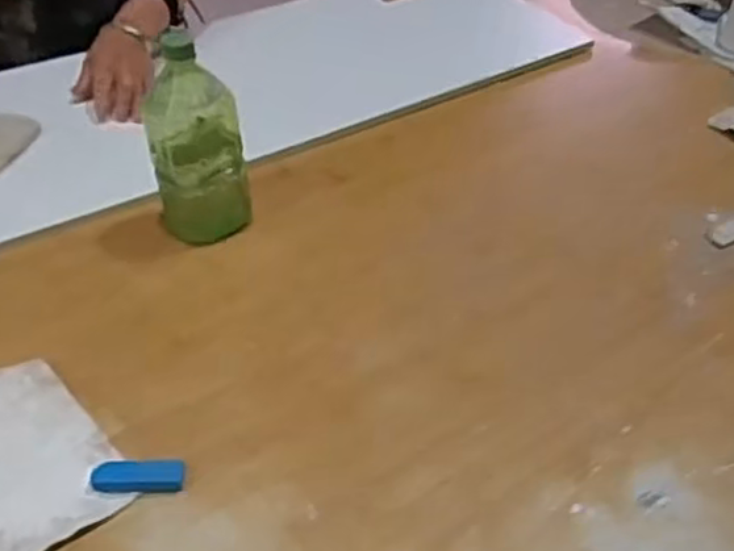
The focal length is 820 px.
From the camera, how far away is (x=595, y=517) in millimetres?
631

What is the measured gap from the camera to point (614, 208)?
1006 mm

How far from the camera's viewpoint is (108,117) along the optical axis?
113.7 centimetres

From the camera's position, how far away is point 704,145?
1.139m

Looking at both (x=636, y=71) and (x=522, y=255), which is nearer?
(x=522, y=255)

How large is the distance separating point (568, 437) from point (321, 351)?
0.838ft

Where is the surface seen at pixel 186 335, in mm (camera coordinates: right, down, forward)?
(-173, 62, 839)

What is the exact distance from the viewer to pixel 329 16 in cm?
143.6

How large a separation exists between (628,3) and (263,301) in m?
1.028

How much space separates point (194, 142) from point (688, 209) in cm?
59.3

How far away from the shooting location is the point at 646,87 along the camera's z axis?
1275mm

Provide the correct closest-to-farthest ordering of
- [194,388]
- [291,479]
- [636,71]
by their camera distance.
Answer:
[291,479] < [194,388] < [636,71]

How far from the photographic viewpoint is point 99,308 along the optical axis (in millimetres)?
874

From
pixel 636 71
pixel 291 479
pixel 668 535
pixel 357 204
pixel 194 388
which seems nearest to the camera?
pixel 668 535

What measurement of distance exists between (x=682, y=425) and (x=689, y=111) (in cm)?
66.6

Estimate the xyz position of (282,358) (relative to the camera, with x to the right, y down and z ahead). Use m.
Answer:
(-0.079, 0.082, 0.807)

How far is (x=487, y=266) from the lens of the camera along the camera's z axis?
0.912 metres

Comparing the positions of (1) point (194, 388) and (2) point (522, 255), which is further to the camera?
(2) point (522, 255)

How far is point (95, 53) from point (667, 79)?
0.840 metres

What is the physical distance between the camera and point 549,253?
928 millimetres

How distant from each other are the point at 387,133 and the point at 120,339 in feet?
1.561

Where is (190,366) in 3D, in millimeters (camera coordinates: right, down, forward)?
(-163, 88, 800)
